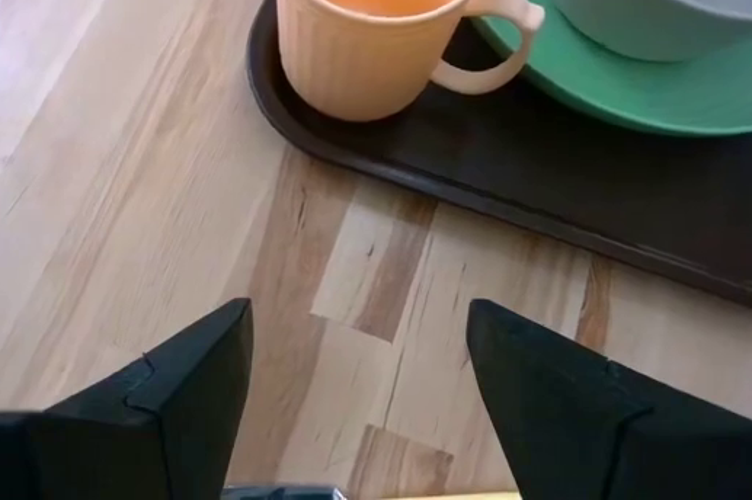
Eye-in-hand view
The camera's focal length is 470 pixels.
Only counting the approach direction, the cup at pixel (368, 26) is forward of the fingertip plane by 0.100 metres.
